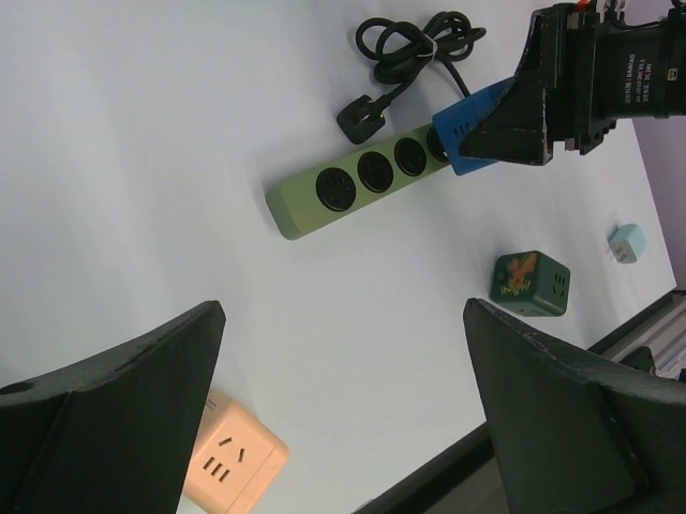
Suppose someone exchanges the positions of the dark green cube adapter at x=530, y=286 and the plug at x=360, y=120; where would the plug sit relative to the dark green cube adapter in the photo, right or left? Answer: right
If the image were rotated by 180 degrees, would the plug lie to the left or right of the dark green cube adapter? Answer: right
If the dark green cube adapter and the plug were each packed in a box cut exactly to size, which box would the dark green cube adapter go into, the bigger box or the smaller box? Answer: the bigger box
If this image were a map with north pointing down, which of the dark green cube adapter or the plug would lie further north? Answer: the dark green cube adapter
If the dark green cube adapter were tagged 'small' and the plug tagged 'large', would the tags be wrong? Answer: yes
